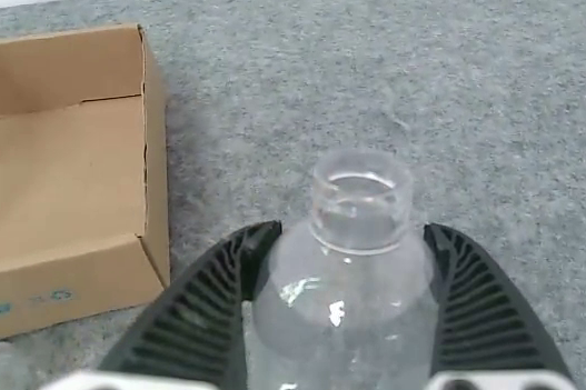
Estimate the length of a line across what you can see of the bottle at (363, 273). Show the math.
Physical span ≈ 3.9 cm
Endpoints: (260, 273), (434, 273)
Apparent span = 434 - 260 = 174 px
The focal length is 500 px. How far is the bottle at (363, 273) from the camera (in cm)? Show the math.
Distance from the camera = focal length × physical span / apparent span = 500 × 3.9 / 174 = 11.2 cm
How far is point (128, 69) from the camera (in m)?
0.319
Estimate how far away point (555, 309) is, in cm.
25.4
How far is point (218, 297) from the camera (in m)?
0.096
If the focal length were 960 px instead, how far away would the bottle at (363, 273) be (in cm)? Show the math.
Distance from the camera = focal length × physical span / apparent span = 960 × 3.9 / 174 = 21.5 cm
